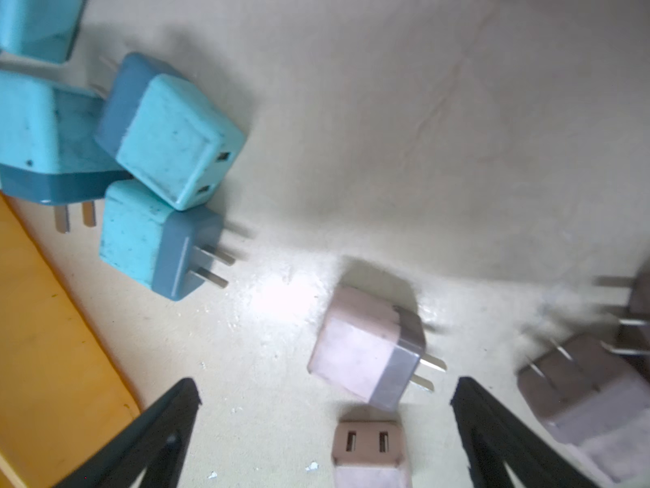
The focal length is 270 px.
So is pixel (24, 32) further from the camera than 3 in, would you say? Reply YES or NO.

YES

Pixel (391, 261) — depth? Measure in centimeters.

Approx. 13.4 cm

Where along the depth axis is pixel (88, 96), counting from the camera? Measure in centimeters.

Approx. 11.5 cm

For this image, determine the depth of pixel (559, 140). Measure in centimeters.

Approx. 10.8 cm

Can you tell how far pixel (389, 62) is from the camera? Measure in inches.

Approx. 4.4 in

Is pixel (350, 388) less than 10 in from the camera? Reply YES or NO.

YES

